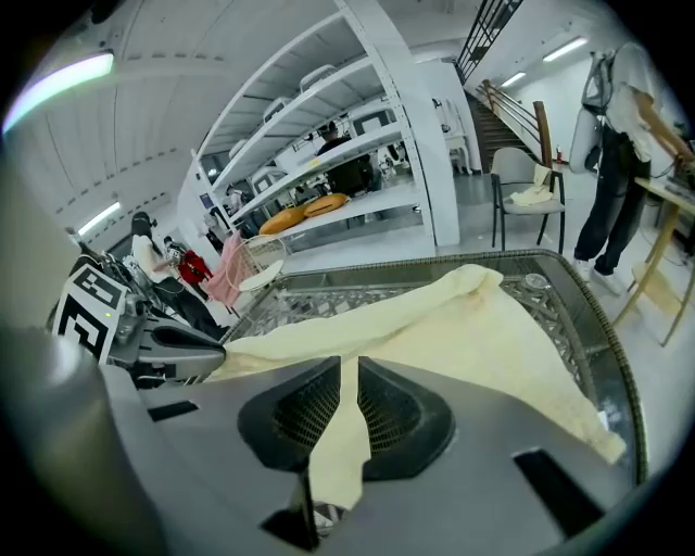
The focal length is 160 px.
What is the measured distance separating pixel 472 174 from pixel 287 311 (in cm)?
382.2

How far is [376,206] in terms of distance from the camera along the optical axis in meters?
1.034

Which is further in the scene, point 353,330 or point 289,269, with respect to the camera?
point 289,269

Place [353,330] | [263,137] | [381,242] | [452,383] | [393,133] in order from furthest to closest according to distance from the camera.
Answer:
[381,242] → [263,137] → [393,133] → [353,330] → [452,383]

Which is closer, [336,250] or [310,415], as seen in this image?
[310,415]

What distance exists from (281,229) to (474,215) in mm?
1775

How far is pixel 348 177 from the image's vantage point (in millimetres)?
1642

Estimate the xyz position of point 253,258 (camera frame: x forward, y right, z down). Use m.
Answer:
(1.874, -1.175, -0.224)

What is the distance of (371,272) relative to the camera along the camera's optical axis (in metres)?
0.319

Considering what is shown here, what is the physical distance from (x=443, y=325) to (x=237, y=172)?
6.858 feet

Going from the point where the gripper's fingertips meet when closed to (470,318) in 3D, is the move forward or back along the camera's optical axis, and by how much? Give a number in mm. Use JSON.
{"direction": "forward", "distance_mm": 38}

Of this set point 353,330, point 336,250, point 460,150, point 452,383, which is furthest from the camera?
point 460,150

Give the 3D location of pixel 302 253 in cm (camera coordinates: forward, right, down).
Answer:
(220.4, -63.0, -32.3)

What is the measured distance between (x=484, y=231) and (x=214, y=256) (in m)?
5.551

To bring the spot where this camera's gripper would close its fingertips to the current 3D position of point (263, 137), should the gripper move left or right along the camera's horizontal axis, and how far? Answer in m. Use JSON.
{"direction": "left", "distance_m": 0.655}

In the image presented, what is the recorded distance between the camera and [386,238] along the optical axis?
1593mm

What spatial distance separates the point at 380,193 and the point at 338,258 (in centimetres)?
73.5

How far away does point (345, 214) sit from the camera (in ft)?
3.749

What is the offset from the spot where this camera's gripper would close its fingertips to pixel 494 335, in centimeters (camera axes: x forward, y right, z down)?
(1.4, 14.6, 0.2)

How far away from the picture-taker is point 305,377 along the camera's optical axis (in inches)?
2.84

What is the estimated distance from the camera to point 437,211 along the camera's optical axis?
1.266m

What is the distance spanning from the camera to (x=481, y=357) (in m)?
0.115

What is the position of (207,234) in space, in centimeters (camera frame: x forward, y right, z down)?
(366.8, -388.5, -119.2)

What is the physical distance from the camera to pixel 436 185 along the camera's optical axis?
114.1 centimetres

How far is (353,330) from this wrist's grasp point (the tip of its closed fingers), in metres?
0.086

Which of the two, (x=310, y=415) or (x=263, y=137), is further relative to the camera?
(x=263, y=137)

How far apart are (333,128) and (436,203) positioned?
126.0 centimetres
